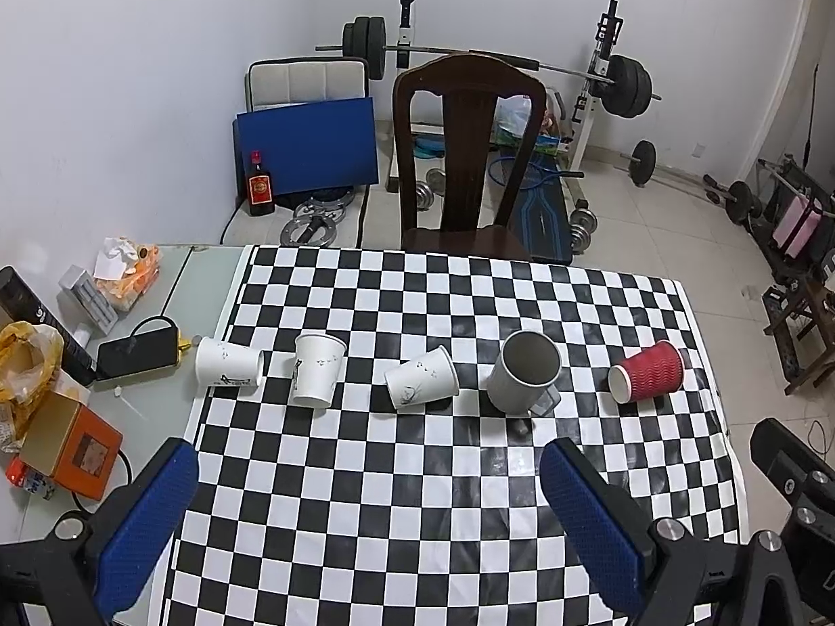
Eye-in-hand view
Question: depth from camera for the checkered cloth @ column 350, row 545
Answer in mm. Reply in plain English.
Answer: The range from the camera to the checkered cloth @ column 350, row 545 is 451mm.

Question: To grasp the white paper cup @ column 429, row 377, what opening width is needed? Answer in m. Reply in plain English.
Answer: The white paper cup @ column 429, row 377 measures 0.058m across.

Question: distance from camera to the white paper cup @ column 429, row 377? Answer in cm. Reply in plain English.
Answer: The distance between the lens and the white paper cup @ column 429, row 377 is 52.0cm.

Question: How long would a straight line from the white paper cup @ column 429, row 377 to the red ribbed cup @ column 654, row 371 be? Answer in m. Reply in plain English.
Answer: A straight line from the white paper cup @ column 429, row 377 to the red ribbed cup @ column 654, row 371 would be 0.342m long.

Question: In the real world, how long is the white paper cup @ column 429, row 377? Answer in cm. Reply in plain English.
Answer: Lengthwise, the white paper cup @ column 429, row 377 comes in at around 8.8cm.

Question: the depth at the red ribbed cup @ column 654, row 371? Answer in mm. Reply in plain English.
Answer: The red ribbed cup @ column 654, row 371 has a depth from the camera of 499mm.

